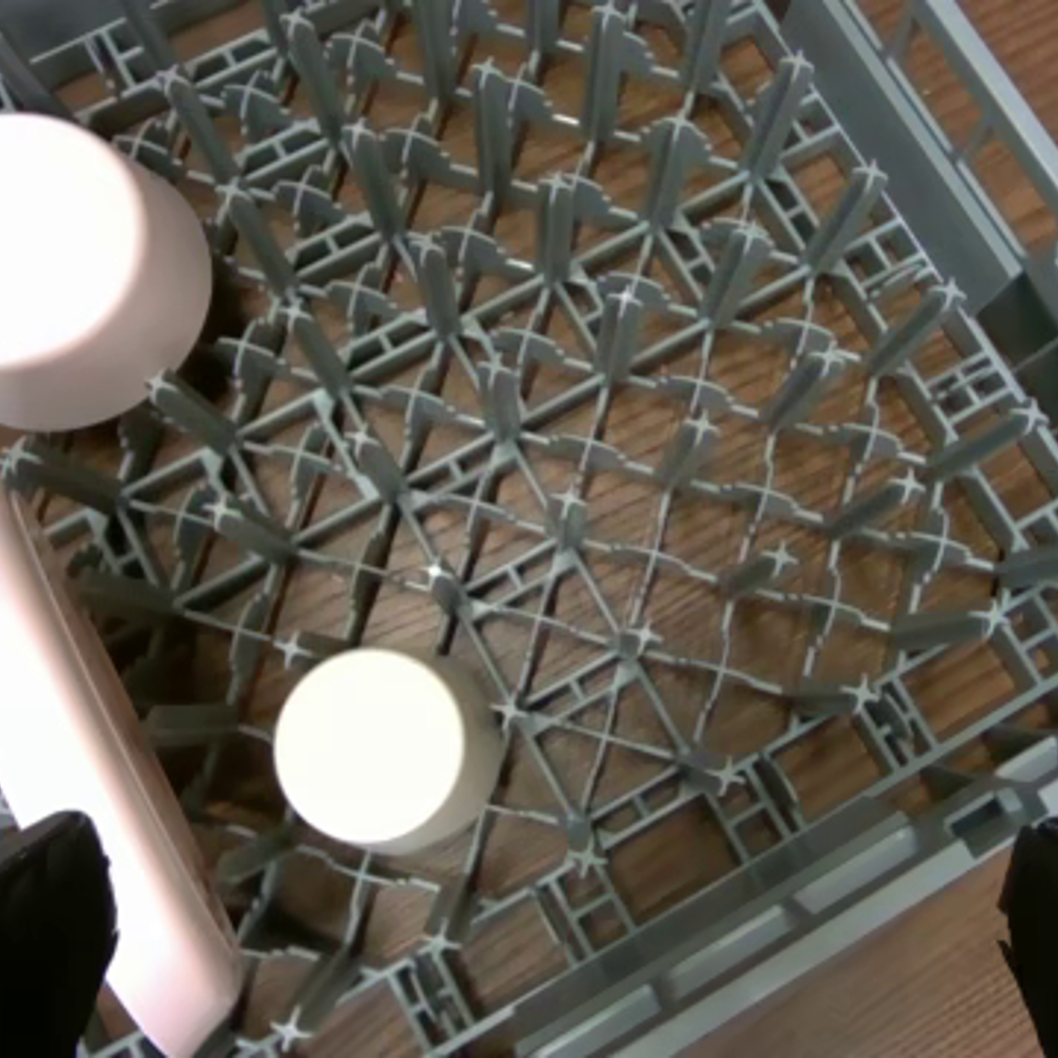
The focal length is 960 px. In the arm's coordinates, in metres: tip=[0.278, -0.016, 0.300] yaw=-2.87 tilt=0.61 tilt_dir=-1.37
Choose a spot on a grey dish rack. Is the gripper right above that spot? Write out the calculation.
Grey dish rack: pixel (603, 221)
Spot straight below the gripper: (527, 740)
Error right in the picture ≈ 0.032 m
Error up in the picture ≈ 0.226 m
Picture right, in the arm's axes = (cos(yaw), sin(yaw)) = (cos(-2.87), sin(-2.87)) = (-0.963, -0.268)
Picture up, in the arm's axes = (-sin(yaw), cos(yaw)) = (0.268, -0.963)
Move = error right × picture right + error up × picture up = 0.032 × (-0.963, -0.268) + 0.226 × (0.268, -0.963) = (0.030, -0.226) m
Target = tip + move = (0.278, -0.016) + (0.030, -0.226) = (0.308, -0.242) m
Length of the move = √(0.030² + (-0.226)²) = 0.228 m
Lined up (within 0.02 m)? 0.228 ≥ 0.02, so no
